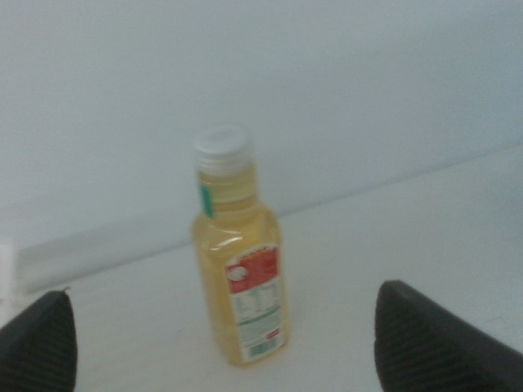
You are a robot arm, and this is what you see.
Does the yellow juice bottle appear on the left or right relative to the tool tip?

Horizontally, the yellow juice bottle is offset from the gripper to the right.

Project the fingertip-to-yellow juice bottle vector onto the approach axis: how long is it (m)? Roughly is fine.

Counting only the direction the gripper points, the yellow juice bottle is ahead of the jaw tips by 0.19 m.

